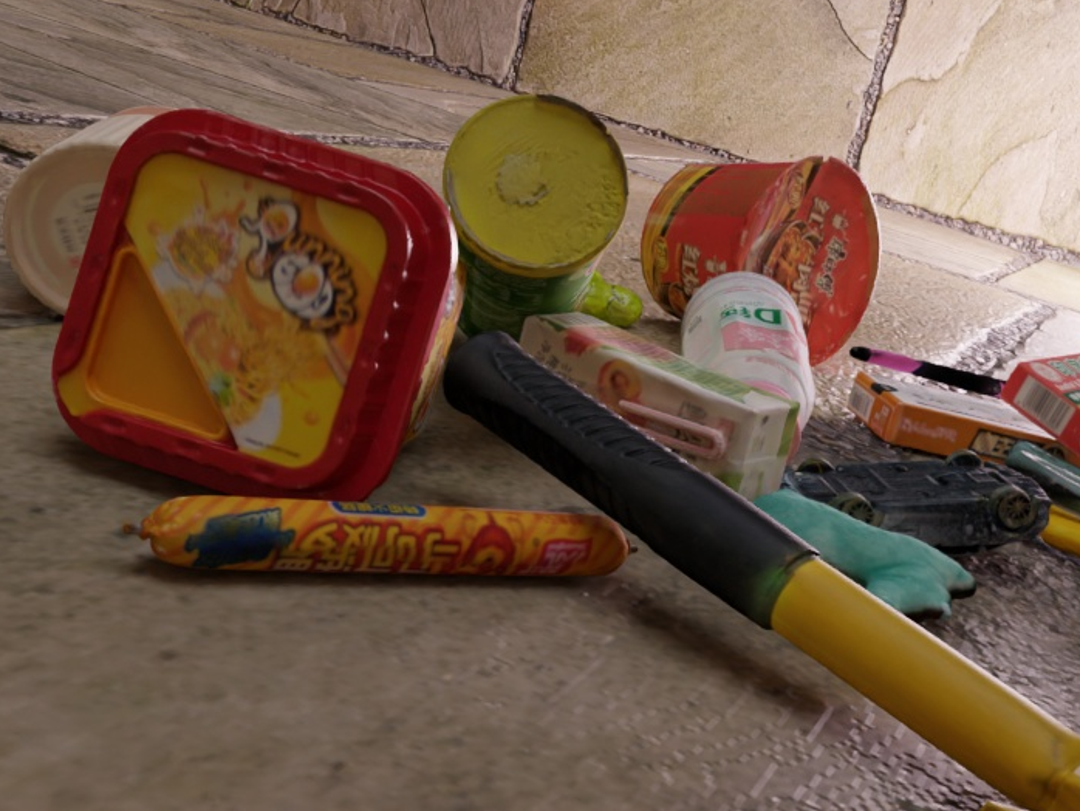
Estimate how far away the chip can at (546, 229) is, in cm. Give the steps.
Edge pixels: (518, 95), (518, 336)
Real size across the line of sight ≈ 10.9 cm
Size in pixels = 336 − 95 = 241 px
Focal length ≈ 1420 px
Depth = focal length × real size ÷ size in pixels = 1420 × 10.9 ÷ 241 = 64.2 cm
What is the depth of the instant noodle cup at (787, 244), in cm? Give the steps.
Edge pixels: (640, 259), (880, 259)
Real size across the line of sight ≈ 15.8 cm
Size in pixels = 880 − 640 = 240 px
Depth = focal length × real size ÷ size in pixels = 1420 × 15.8 ÷ 240 = 93.5 cm
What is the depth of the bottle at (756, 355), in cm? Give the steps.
Edge pixels: (695, 291), (813, 408)
Real size across the line of sight ≈ 8.2 cm
Size in pixels = √((813 − 695)² + (408 − 291)²) = 166 px
Depth = focal length × real size ÷ size in pixels = 1420 × 8.2 ÷ 166 = 70.1 cm
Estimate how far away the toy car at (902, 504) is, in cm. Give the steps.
Edge pixels: (808, 497), (1038, 483)
Real size across the line of sight ≈ 9.8 cm
Size in pixels = √((1038 − 808)² + (497 − 483)²) = 230 px
Depth = focal length × real size ÷ size in pixels = 1420 × 9.8 ÷ 230 = 60.5 cm
